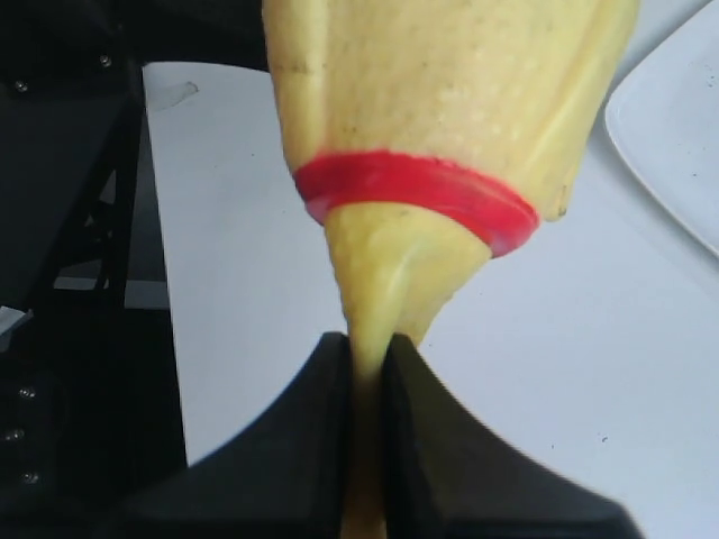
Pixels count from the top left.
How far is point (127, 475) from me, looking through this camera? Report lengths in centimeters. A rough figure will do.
38 cm

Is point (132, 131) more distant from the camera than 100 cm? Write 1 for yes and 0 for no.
0

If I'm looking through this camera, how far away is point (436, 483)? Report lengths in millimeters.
61 mm

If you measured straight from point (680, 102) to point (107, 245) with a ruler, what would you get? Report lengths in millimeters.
498 mm

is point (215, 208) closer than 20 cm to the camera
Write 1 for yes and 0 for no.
0

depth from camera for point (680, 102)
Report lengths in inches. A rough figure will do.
15 in

